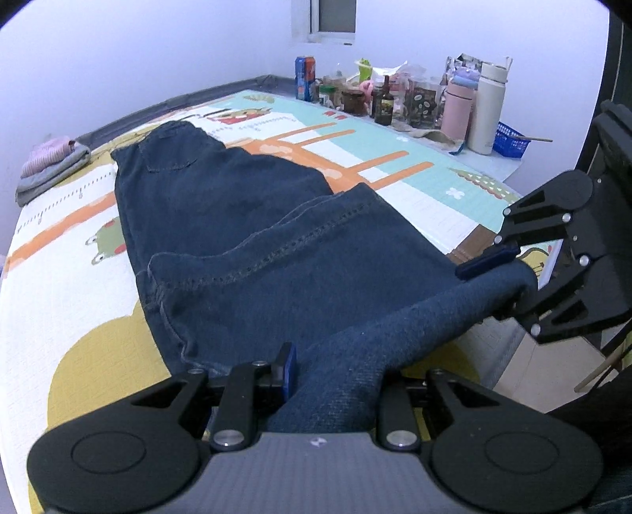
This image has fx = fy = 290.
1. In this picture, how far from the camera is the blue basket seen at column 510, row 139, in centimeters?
roughly 60.1 centimeters
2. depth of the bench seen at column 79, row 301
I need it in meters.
roughly 0.271 meters
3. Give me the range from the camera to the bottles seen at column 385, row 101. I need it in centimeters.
roughly 67.5 centimeters
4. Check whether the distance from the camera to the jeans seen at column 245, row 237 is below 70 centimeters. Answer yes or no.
yes
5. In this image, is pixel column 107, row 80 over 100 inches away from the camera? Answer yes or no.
no
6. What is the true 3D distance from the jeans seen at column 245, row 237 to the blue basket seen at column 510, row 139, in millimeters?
roughly 736 millimeters
